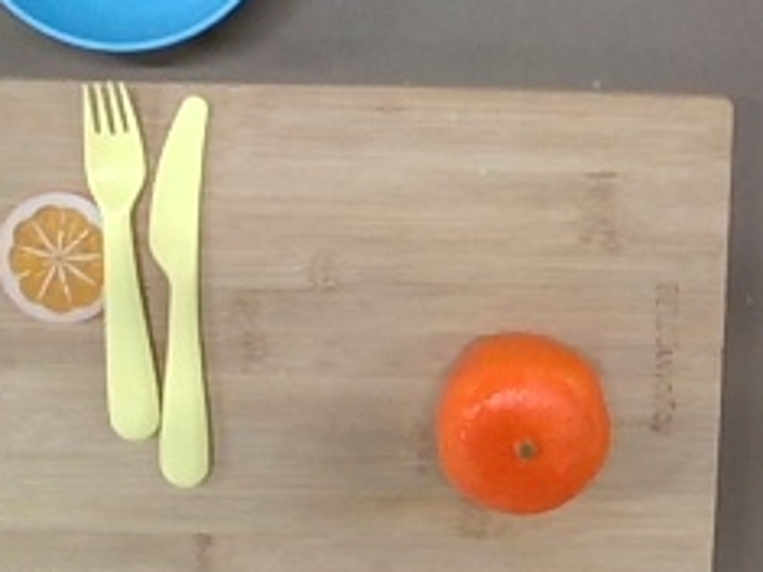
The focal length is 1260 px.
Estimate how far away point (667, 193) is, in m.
0.555
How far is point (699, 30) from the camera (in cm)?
56.4
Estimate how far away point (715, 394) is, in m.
0.565
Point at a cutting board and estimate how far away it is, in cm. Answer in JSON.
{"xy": [387, 225], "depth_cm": 55.3}
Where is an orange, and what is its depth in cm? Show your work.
Pixel: (524, 404)
Opposite edges: (522, 333), (522, 511)
Size in the image = 511 − 333 = 178 px
Actual size ≈ 7.2 cm
Distance from the camera = focal length × actual size ÷ size in the image = 1260 × 7.2 ÷ 178 = 51.0 cm
